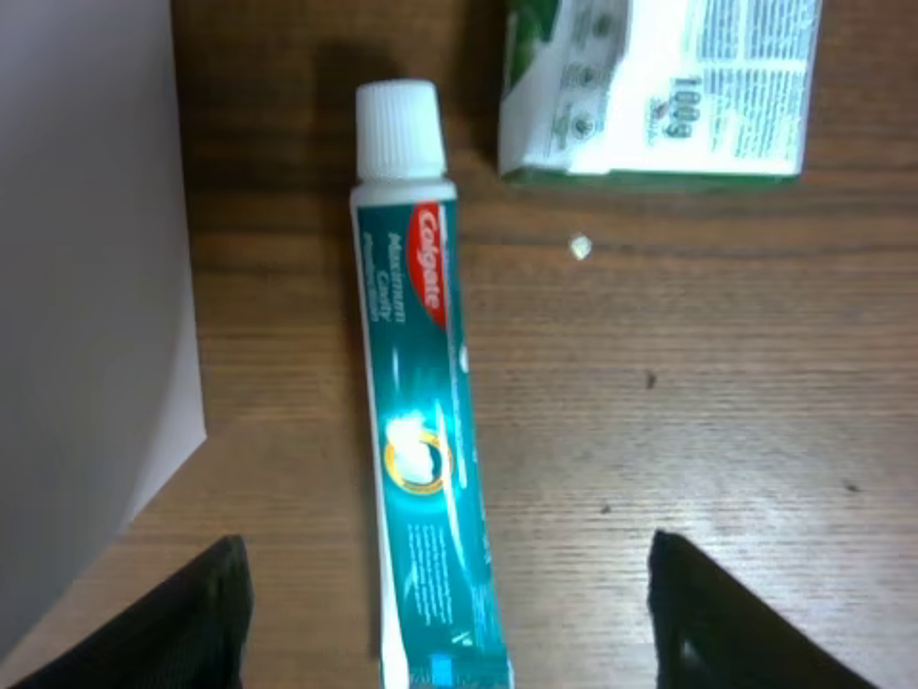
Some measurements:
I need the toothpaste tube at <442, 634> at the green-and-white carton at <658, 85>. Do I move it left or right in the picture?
Right
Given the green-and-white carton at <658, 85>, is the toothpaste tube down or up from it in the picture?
Down
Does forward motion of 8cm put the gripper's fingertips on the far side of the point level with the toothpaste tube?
Yep
